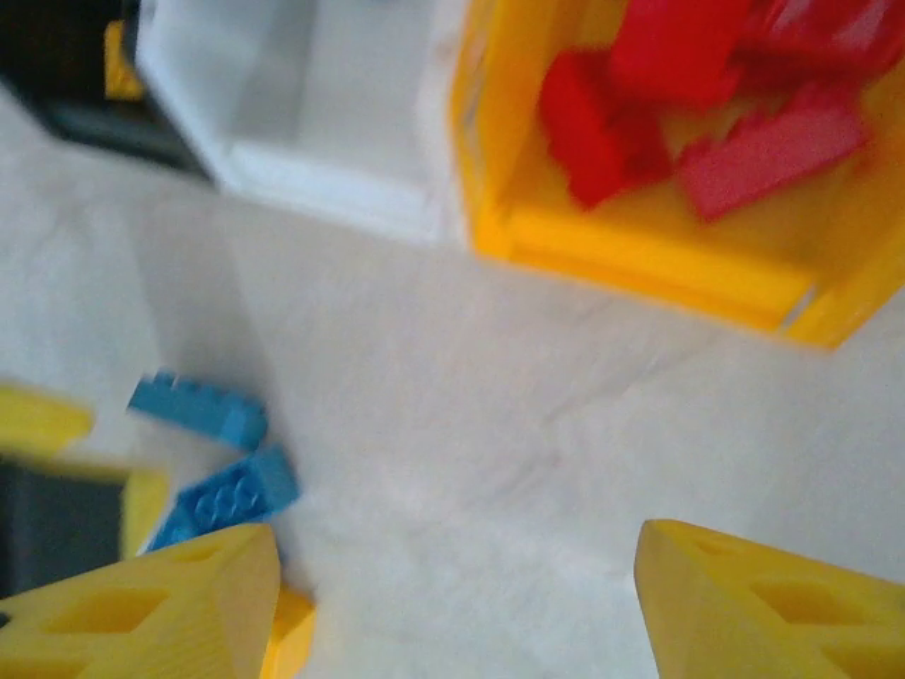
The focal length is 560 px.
1. Which way should the gripper drift, left or right, to bump into the black bin located at [71, 115]? Answer in JSON.
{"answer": "left"}
2. Which side border of the image, left or right, has less space between it and the yellow-orange bin located at [637, 260]? Answer in JSON.
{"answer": "right"}
3. Bucketing x into two bins where bin 0 is the left half, which does the part of the yellow-orange bin located at [637, 260] fall in, column 1 or column 0? Answer in JSON.
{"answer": "column 1"}
